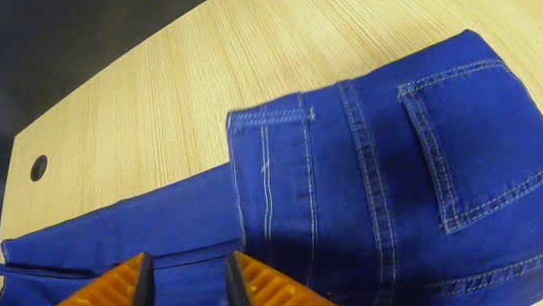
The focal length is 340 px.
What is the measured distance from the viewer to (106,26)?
0.384 meters

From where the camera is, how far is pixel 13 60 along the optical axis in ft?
1.158

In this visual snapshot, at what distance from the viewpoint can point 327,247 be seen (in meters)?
0.192

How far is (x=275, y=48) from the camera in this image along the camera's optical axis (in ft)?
1.116

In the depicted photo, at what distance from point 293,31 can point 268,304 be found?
31.2 centimetres

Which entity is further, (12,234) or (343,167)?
(12,234)

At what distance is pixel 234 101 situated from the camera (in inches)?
13.40

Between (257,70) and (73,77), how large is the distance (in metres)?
0.334

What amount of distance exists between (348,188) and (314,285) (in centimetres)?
7.0

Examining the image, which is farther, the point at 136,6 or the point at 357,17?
the point at 136,6

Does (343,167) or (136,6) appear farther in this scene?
(136,6)

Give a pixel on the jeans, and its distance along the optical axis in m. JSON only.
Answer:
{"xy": [391, 184], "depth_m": 0.182}

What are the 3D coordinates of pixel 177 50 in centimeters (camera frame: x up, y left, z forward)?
(15.7, 12.3, 40.7)

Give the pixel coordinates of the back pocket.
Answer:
[478,148]

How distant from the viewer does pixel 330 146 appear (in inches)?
7.92

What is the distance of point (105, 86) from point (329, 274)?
447 mm

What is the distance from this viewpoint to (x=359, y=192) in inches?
7.44

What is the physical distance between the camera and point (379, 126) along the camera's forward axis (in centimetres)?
19.5

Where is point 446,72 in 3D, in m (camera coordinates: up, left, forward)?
(0.056, -0.124, 0.195)

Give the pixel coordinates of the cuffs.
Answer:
(12, 271)
